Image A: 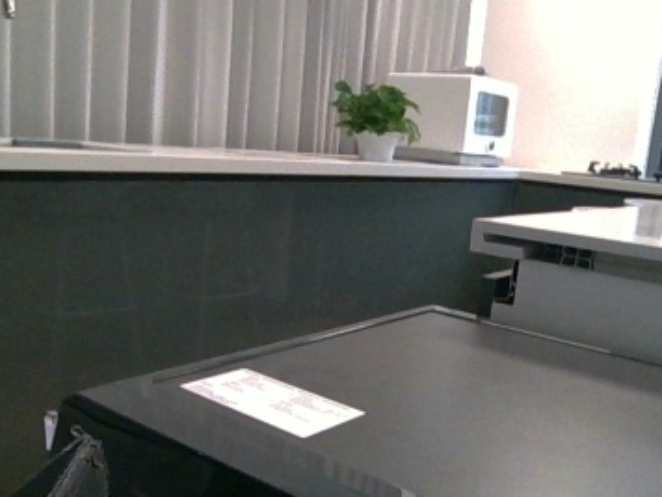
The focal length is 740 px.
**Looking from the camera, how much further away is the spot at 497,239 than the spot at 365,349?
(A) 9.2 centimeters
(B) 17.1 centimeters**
B

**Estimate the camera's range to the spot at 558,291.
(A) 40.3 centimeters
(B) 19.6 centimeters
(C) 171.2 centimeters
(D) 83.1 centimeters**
D

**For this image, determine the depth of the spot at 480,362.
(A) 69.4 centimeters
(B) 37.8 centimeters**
A

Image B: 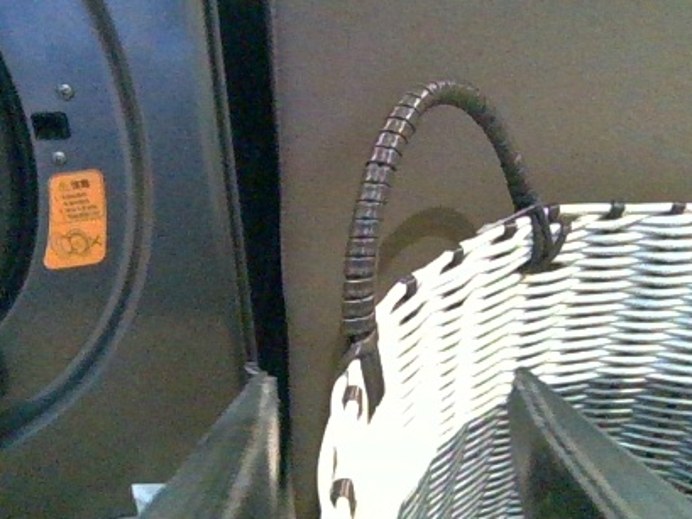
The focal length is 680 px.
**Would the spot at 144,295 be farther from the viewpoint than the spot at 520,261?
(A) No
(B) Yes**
B

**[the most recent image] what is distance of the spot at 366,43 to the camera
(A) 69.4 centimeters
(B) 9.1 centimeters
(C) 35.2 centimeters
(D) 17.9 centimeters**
C

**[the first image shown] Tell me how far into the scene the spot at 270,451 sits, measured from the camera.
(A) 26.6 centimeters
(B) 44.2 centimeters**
B

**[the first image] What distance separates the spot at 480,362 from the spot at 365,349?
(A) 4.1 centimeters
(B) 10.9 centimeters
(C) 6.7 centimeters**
B

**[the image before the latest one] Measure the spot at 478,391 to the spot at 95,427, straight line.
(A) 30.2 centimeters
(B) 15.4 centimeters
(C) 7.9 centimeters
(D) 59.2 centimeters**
A

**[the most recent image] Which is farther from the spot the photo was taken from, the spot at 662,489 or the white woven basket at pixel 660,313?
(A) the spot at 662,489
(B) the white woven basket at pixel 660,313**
B

